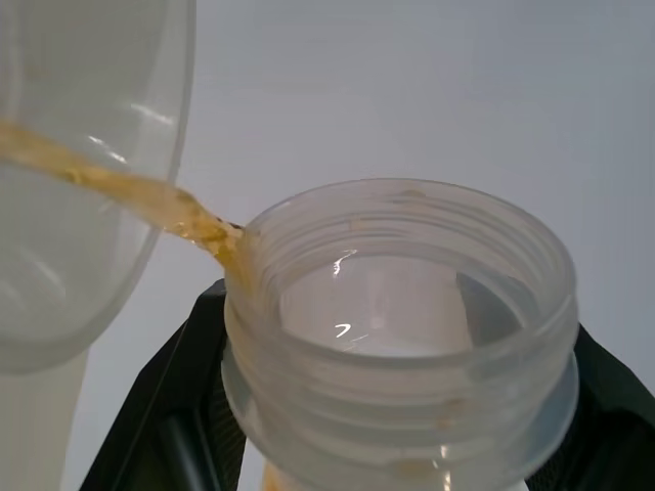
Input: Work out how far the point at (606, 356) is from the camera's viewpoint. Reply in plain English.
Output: That's 71 mm.
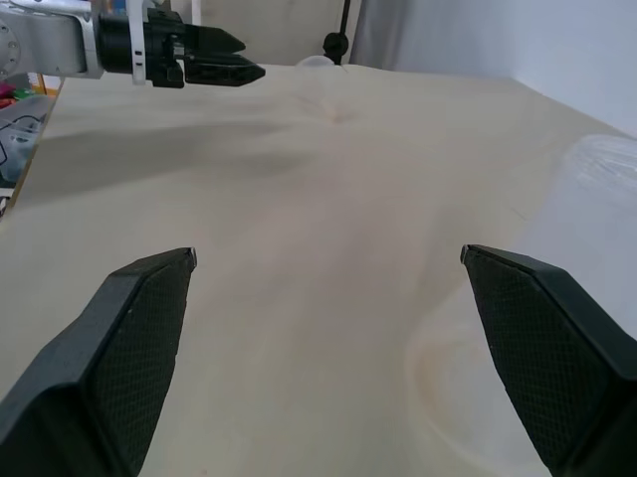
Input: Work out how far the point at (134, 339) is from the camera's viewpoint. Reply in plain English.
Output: That's 67 mm.
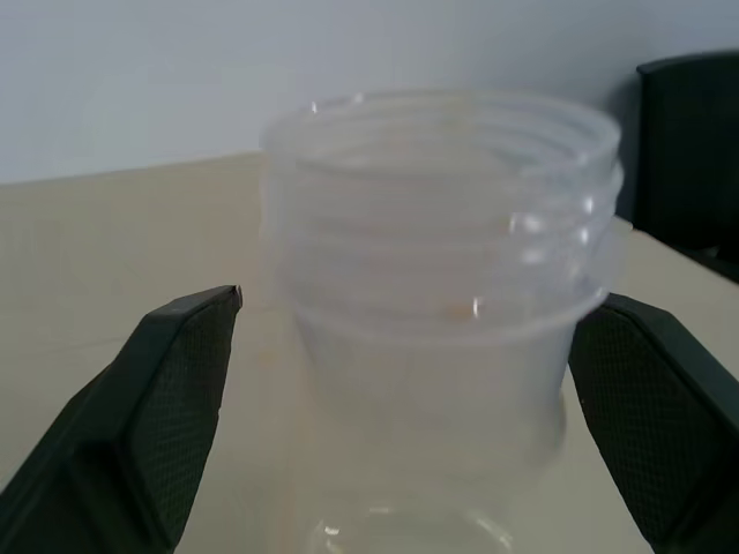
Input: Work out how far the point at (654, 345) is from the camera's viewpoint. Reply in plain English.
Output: That's 76 mm.
